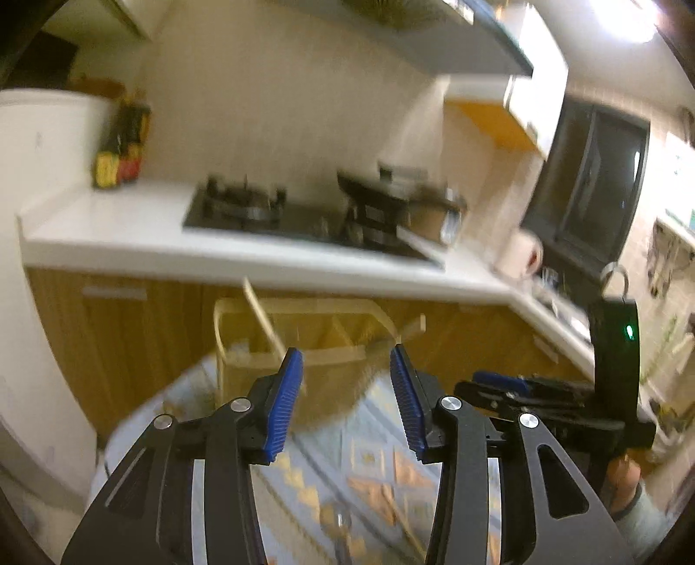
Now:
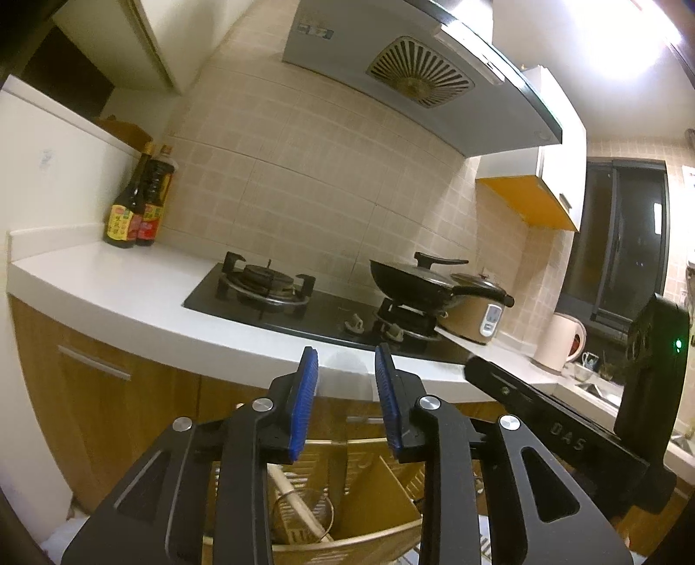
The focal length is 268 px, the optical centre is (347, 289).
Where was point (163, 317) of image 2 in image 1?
[165, 242]
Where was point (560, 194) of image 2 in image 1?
[528, 124]
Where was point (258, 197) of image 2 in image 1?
[232, 123]
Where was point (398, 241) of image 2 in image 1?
[364, 153]
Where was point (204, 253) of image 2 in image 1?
[185, 177]
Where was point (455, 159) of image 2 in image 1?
[424, 80]
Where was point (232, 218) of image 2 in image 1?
[209, 145]
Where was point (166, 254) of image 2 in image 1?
[151, 185]
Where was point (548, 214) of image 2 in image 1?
[516, 139]
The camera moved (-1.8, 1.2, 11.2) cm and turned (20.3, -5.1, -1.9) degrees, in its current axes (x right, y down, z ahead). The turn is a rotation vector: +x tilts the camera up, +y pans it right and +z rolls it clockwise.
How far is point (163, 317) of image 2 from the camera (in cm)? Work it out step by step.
In image 1: (165, 242)
Lens distortion: too large to triangulate
Estimated depth ≈ 29.2 cm
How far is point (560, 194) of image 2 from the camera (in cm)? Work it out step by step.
In image 1: (528, 124)
Lens distortion: too large to triangulate
Estimated depth ≈ 83.8 cm
